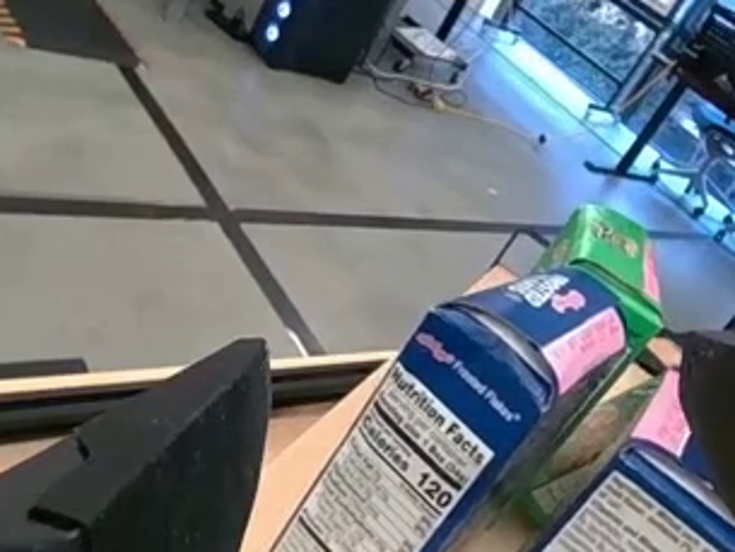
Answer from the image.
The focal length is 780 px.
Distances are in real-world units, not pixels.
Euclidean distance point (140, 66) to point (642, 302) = 2.35m
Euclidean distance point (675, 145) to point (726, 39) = 0.55m
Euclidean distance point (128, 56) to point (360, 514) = 2.40m
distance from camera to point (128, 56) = 2.39m
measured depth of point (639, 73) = 3.75m
